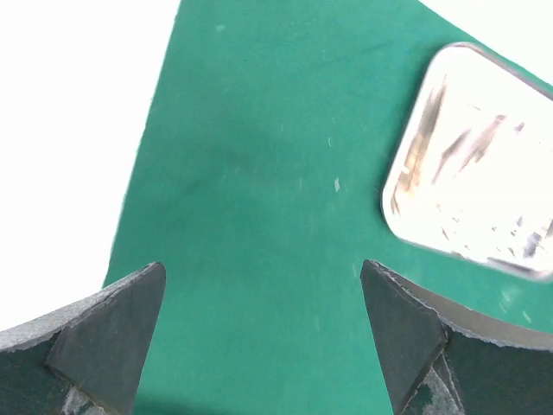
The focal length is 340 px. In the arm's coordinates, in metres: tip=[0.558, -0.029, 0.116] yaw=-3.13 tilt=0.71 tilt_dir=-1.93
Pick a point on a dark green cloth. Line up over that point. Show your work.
Dark green cloth: pixel (281, 105)
Going straight down, the gripper lands at: (227, 220)
Error right in the image ≈ 0.040 m
Error up in the image ≈ 0.080 m
Image right, in the arm's axes = (cos(yaw), sin(yaw)) = (cos(-3.13), sin(-3.13)) = (-1.000, -0.012)
Image up, in the arm's axes = (-sin(yaw), cos(yaw)) = (0.012, -1.000)
Move = error right × image right + error up × image up = 0.040 × (-1.000, -0.012) + 0.080 × (0.012, -1.000) = (-0.039, -0.080) m
New position = tip + move = (0.558, -0.029) + (-0.039, -0.080) = (0.519, -0.109) m
Length of the move = √((-0.039)² + (-0.080)²) = 0.089 m
Lined up already (within 0.02 m)? 0.089 ≥ 0.02, so no
